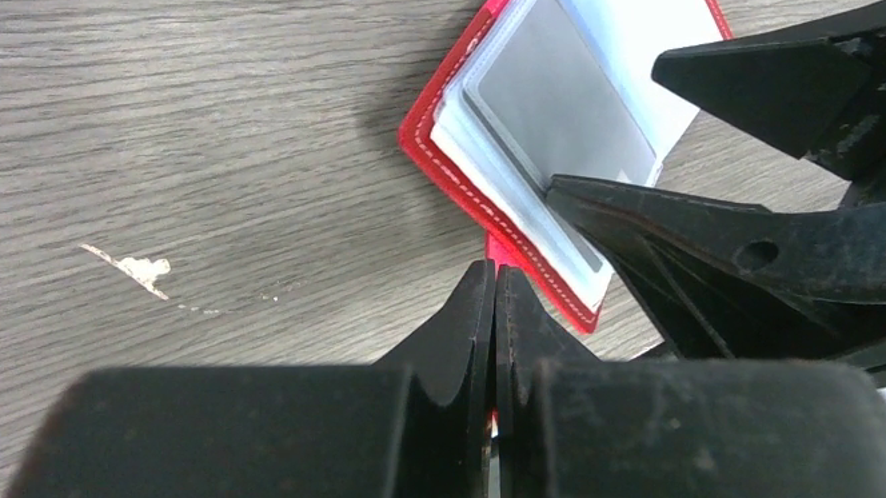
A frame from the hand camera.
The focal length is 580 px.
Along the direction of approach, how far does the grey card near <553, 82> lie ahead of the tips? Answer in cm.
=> ~7.6 cm.
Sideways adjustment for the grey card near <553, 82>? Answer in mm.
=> 21 mm to the right.
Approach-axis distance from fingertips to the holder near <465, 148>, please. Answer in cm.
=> ~4.0 cm.
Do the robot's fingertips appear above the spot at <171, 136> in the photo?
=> No.
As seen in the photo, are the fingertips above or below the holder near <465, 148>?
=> Below.
